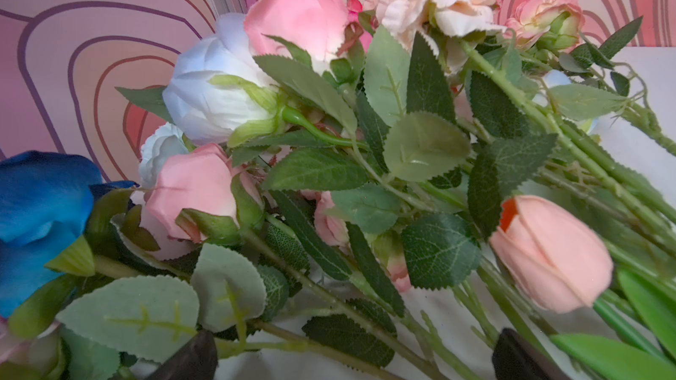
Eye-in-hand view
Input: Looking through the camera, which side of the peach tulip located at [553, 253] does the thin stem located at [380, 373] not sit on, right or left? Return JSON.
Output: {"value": "right"}
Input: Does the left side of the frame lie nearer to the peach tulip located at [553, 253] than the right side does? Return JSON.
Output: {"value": "no"}
